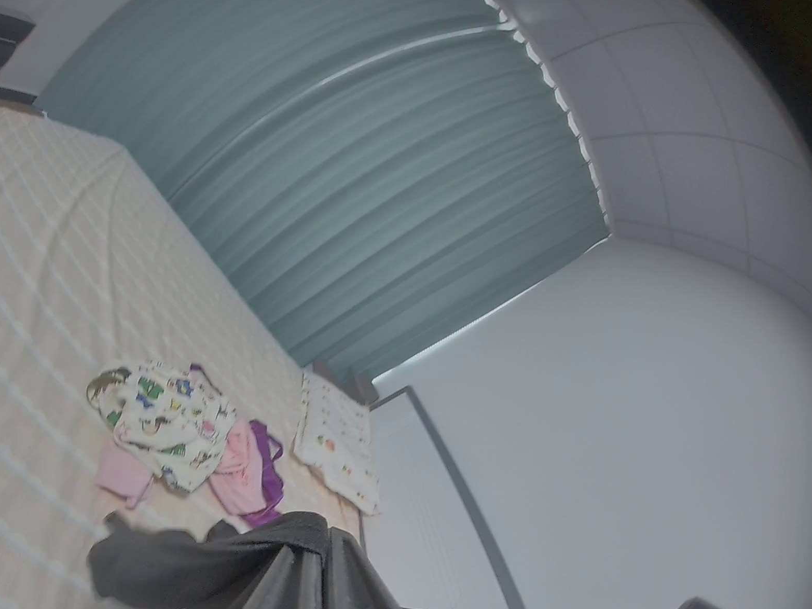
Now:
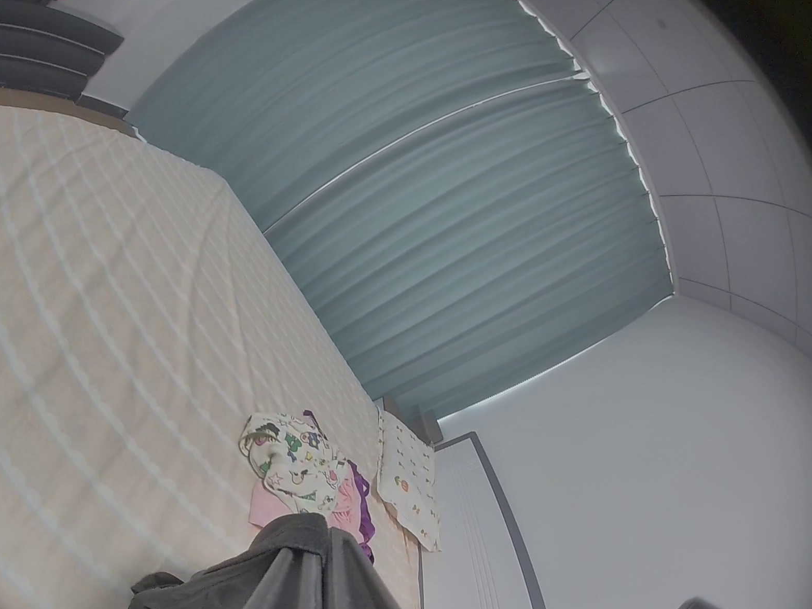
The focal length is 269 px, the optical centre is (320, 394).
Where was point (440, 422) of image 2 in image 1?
[375, 381]
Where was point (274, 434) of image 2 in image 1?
[121, 378]
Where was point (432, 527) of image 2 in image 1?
[370, 488]
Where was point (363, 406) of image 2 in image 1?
[282, 367]
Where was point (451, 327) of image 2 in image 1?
[375, 279]
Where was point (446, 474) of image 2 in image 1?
[383, 432]
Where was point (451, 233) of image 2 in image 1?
[367, 181]
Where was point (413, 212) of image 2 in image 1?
[326, 163]
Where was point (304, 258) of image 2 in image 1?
[216, 219]
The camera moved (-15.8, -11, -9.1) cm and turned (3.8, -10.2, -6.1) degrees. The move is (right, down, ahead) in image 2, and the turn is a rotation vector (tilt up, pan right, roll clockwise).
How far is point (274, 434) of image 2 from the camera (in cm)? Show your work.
Match in image 1: (121, 378)
Lens distortion: too large to triangulate
Depth by eye ≈ 52.4 cm
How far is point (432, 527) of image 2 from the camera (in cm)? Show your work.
Match in image 1: (370, 488)
Lens distortion: too large to triangulate
Depth by eye ≈ 105.1 cm
